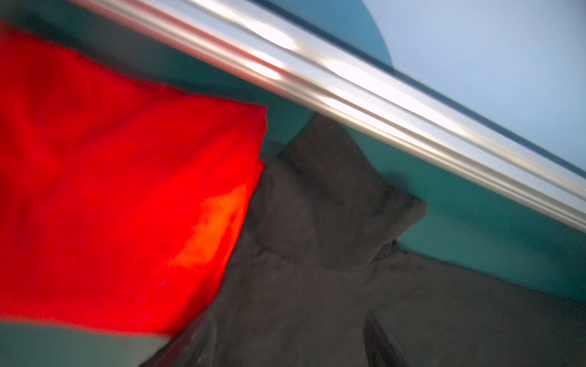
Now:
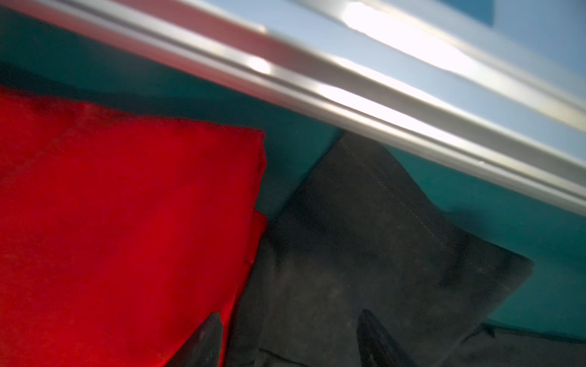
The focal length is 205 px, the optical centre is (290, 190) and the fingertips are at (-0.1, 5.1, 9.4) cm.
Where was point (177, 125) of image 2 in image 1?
[214, 102]
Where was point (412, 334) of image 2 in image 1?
[352, 244]
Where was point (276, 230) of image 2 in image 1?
[270, 171]
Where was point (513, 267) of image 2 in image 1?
[414, 204]
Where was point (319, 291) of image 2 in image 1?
[295, 210]
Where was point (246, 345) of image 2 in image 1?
[248, 241]
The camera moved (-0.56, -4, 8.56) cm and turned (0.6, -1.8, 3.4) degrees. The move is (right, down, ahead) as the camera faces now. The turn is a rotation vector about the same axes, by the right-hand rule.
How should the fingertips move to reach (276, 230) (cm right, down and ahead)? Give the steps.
Match in image 1: (270, 171)
Lens distortion: small, but non-square pixels can throw off triangulation
Depth ≈ 13.7 cm
Right of the camera ≈ -0.9 cm
Down from the camera ≈ 2.5 cm
From the fingertips = (right, down, depth) - fingertips = (-0.9, 2.5, 13.7) - (-0.1, 5.1, 9.4) = (-0.8, -2.6, 4.3) cm
Is that point where the fingertips would close? no
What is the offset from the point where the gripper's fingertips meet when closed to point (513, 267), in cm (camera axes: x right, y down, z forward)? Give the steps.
Match in image 1: (414, 204)
Lens distortion: small
With the camera's turn undone = (414, 204) rotated by (-0.6, 1.8, -3.4) degrees = (424, 199)
Parallax in x = 424 - 513 = -89 px
Pixels from centre = 424 - 290 = 134 px
Depth = (focal length * move right - pixels from centre * move ahead) / parallax = (205 * (-0.56) - 134 * 8.56) / (-89) = (-114.8 - 1147.04) / (-89) = -1261.84 / (-89) = 14.2 cm
Right of the camera ≈ 15.5 cm
Down from the camera ≈ 5.0 cm
From the fingertips = (right, down, depth) - fingertips = (15.5, 5.0, 14.2) - (-0.1, 5.1, 9.4) = (15.6, -0.1, 4.8) cm
Is that point where the fingertips would close? no
